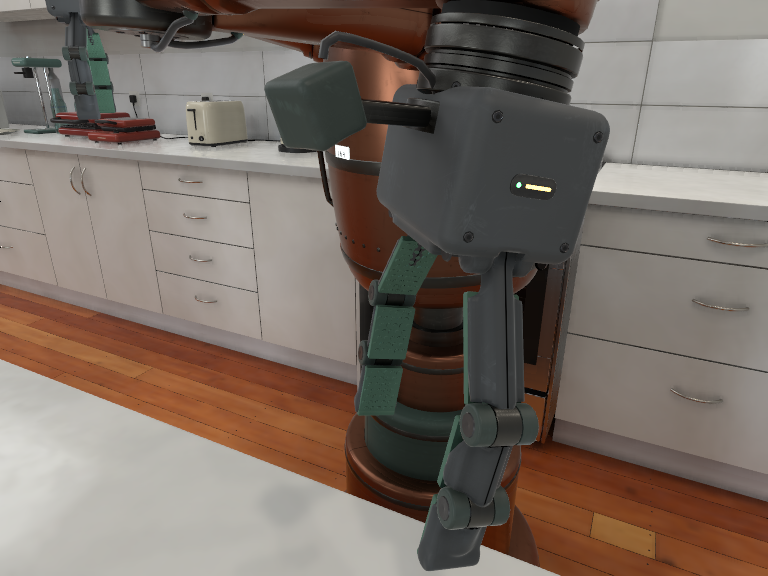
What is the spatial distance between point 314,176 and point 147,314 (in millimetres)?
1374

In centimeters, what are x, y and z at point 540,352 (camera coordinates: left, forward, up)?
(-49.5, 165.2, -20.4)

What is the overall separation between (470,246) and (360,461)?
93.8 centimetres

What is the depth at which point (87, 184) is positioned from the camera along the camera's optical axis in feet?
8.04

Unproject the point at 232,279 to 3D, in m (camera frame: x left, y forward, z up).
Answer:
(0.645, 2.225, 0.036)

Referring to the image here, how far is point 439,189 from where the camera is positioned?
19.3 centimetres

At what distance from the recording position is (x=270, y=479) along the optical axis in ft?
1.29

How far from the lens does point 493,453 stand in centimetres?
19.6

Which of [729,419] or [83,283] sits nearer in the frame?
[729,419]

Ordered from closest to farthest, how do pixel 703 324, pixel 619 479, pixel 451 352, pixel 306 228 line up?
pixel 451 352
pixel 703 324
pixel 619 479
pixel 306 228

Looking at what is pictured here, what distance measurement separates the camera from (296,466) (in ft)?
5.63

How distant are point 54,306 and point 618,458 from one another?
9.554 ft

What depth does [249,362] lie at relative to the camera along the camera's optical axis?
234.9 centimetres

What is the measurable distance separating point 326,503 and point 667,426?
1.54 metres

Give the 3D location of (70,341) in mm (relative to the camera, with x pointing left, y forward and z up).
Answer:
(1518, 2529, -259)

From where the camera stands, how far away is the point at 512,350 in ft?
0.65

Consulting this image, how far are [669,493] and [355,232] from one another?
4.613 feet

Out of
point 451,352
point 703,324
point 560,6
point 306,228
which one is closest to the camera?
point 560,6

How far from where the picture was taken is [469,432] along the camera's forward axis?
0.19 meters

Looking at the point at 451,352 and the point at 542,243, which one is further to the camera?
the point at 451,352

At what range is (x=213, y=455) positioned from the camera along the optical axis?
418 mm

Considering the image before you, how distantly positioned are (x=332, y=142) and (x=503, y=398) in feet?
0.36

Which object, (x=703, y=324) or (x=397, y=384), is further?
(x=703, y=324)
